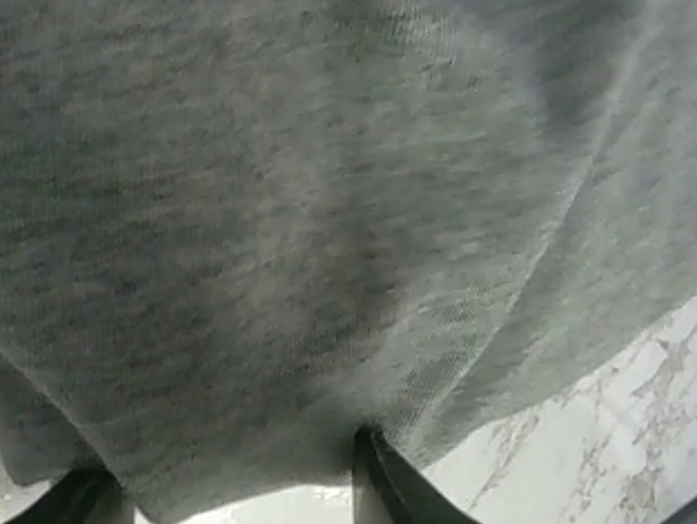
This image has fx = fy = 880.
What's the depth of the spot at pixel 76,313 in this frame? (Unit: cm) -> 11.3 cm or so.
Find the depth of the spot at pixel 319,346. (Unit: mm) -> About 131 mm from the camera.
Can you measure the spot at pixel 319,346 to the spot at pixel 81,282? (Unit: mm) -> Estimated: 38 mm.
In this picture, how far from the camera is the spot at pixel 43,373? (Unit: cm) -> The depth is 11.5 cm.
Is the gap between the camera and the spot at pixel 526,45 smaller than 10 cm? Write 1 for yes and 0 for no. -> 0
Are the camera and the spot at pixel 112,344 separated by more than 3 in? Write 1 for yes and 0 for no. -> 1
